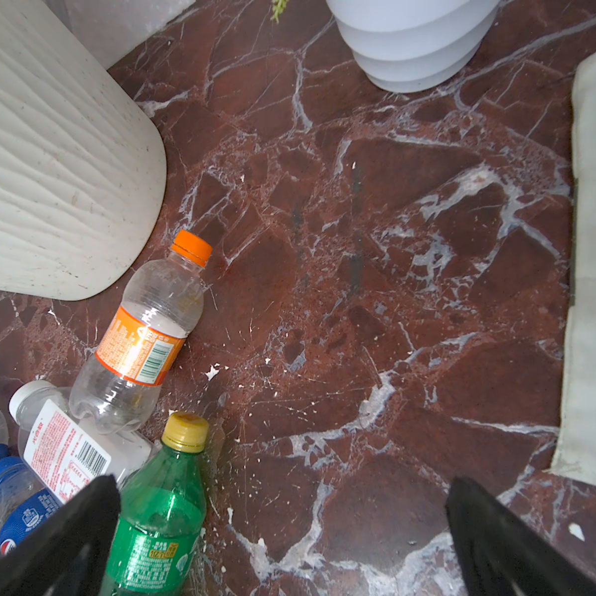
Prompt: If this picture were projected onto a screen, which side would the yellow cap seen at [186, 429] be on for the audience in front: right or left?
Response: left

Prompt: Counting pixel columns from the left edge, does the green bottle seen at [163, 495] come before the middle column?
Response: yes

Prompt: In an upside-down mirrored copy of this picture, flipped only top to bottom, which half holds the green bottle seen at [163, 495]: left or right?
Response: left

